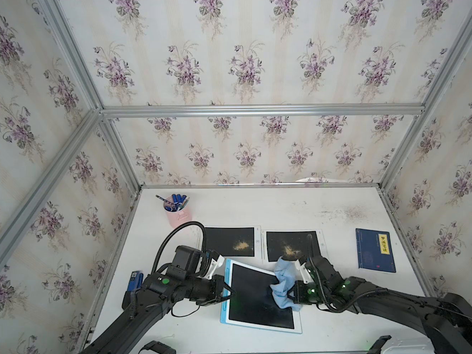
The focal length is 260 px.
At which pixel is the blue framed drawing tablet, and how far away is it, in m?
(249, 304), 1.015 m
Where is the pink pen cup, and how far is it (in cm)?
(182, 215), 101.3 cm
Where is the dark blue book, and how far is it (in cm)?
(375, 253), 100.3 cm
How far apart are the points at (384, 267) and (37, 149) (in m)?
1.16
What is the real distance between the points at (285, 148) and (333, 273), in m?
0.64
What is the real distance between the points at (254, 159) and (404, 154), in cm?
64.8
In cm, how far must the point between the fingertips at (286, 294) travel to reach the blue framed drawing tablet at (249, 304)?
21.4
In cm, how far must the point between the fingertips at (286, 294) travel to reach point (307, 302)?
10.3
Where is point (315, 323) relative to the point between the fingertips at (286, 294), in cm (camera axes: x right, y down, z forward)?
9.0, 8.7, -2.0
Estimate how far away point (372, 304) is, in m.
0.57
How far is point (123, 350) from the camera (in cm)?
46.1
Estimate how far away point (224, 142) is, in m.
1.11
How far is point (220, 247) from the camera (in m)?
1.02
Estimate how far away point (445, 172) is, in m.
0.90
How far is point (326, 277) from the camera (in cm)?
68.4
